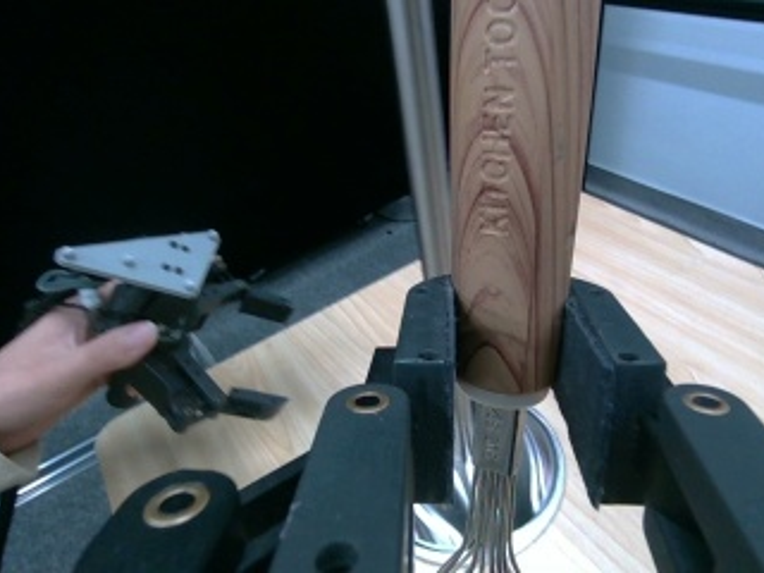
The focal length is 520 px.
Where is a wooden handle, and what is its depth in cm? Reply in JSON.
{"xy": [521, 41], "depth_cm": 7.9}
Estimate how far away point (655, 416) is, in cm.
7.4
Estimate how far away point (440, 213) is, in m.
0.250
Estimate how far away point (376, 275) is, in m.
1.616
